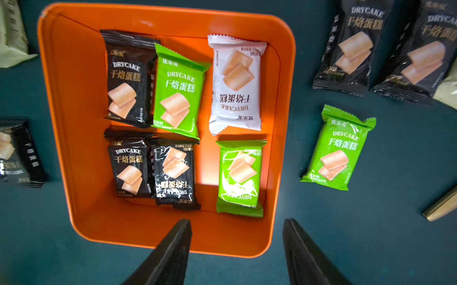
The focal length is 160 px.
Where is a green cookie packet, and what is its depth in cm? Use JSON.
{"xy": [240, 165], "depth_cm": 17.2}
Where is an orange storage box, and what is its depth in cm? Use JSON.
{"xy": [110, 219], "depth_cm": 17.4}
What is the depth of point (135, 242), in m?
0.154
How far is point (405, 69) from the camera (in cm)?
14.4
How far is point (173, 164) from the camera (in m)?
0.177
